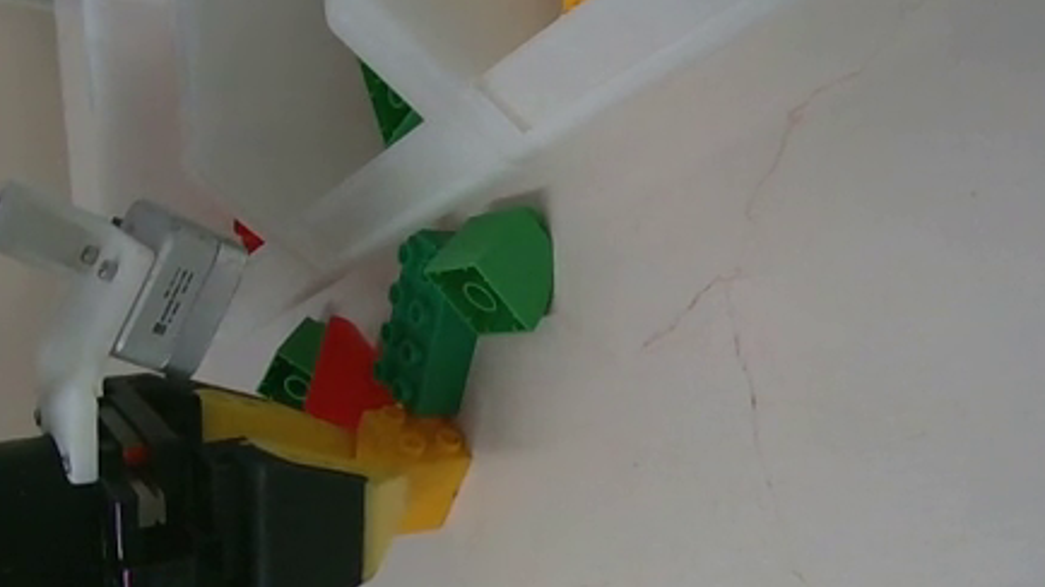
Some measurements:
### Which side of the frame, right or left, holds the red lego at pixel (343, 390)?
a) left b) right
a)

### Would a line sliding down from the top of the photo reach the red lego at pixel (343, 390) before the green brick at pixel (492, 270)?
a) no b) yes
a)

